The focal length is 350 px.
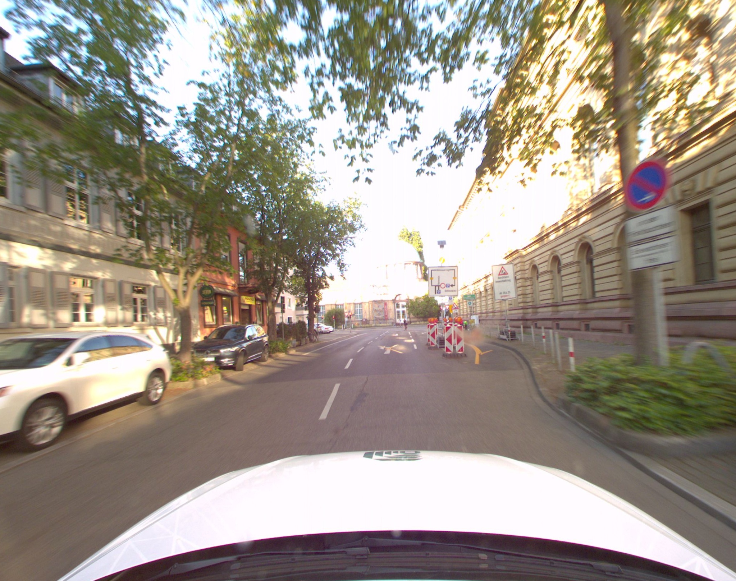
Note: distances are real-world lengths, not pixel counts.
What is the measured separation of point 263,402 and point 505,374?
19.7 ft

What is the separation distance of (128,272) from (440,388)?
45.0ft

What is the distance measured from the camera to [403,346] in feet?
62.1

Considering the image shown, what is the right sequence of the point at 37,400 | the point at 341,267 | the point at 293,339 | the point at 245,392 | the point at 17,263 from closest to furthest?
the point at 37,400
the point at 245,392
the point at 17,263
the point at 293,339
the point at 341,267

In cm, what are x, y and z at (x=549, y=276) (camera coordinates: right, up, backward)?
(1026, 75, -1917)

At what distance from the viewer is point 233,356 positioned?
13154 millimetres

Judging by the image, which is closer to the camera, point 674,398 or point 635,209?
point 674,398

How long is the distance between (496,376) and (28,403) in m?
8.78

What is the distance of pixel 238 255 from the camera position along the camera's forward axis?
81.3ft

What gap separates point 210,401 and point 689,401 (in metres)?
8.23

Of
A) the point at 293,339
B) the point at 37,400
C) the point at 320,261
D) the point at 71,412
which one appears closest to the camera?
the point at 37,400

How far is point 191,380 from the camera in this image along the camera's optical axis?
1017 cm

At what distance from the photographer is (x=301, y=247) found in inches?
1041

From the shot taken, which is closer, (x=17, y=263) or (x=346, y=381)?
(x=346, y=381)

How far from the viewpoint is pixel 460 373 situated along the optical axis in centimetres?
927

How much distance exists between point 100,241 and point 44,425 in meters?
10.3

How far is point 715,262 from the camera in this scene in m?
8.55

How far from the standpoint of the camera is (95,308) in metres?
13.3

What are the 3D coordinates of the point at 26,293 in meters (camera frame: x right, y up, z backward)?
(-9.99, -0.13, -10.85)

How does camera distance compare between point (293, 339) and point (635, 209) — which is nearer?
point (635, 209)

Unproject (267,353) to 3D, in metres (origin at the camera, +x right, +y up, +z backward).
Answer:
(-4.79, -3.02, -16.85)

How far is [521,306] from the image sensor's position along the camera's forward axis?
2298cm

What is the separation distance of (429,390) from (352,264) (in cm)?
2684
